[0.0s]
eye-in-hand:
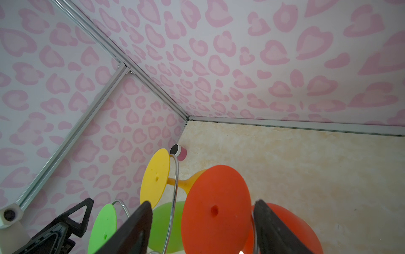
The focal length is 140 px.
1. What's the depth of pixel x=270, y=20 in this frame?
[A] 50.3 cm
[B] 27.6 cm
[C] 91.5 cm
B
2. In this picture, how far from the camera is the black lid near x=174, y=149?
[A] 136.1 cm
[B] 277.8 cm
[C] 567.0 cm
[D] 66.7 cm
D
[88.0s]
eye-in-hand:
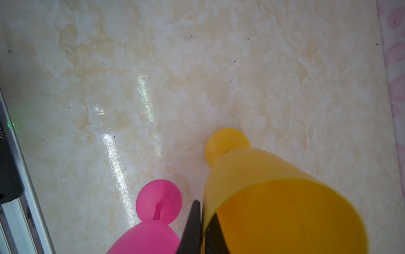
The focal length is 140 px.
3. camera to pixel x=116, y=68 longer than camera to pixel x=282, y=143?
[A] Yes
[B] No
B
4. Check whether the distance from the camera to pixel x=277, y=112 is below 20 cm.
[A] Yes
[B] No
B
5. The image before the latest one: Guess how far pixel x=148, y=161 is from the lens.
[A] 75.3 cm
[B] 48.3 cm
A
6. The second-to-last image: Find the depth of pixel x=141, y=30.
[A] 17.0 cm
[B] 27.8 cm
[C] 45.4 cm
C
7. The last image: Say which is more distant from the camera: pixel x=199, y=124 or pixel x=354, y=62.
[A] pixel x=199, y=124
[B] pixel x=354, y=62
B
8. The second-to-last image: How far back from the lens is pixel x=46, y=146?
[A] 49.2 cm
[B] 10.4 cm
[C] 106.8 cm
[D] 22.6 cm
A
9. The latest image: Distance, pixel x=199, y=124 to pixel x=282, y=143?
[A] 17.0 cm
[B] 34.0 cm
A
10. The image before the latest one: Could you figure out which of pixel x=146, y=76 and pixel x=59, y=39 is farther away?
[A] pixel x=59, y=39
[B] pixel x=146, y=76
B
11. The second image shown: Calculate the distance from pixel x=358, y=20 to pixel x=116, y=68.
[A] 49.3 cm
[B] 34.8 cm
A
